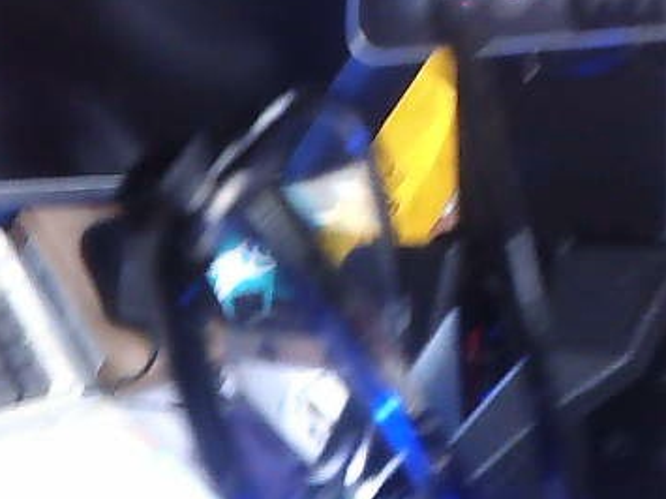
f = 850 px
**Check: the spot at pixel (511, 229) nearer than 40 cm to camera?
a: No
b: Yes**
b

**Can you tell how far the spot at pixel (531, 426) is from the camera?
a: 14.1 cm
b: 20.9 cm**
a

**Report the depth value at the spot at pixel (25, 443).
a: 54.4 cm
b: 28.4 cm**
a

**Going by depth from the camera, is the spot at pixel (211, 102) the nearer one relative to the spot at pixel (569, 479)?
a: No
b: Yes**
a

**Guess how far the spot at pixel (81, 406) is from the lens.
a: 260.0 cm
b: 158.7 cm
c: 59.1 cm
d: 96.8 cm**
c

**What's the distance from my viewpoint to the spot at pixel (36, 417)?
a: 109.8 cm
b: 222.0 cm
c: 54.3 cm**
c

